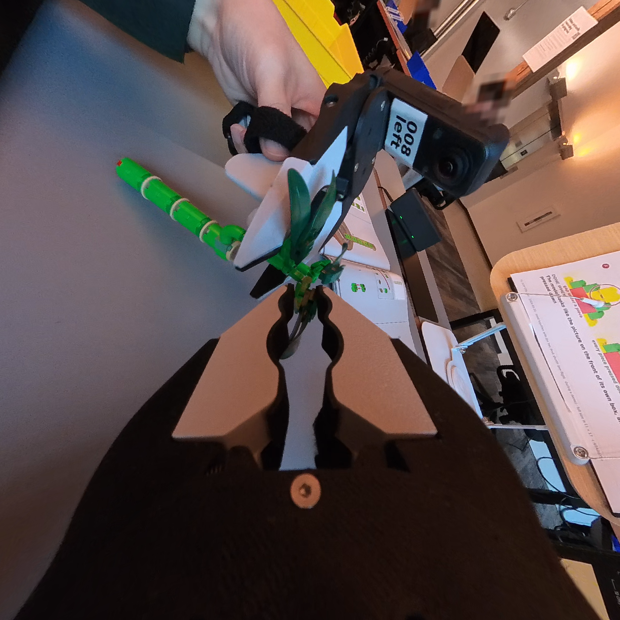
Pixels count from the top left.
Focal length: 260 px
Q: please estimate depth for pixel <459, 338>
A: Around 2.95 metres
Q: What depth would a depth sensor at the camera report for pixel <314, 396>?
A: Around 0.24 metres
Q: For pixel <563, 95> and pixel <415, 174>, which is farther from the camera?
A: Pixel <563, 95>
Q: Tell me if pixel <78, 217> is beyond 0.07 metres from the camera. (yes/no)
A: Yes
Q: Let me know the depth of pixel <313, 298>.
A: Around 0.14 metres
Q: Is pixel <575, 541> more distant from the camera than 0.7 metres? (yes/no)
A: Yes
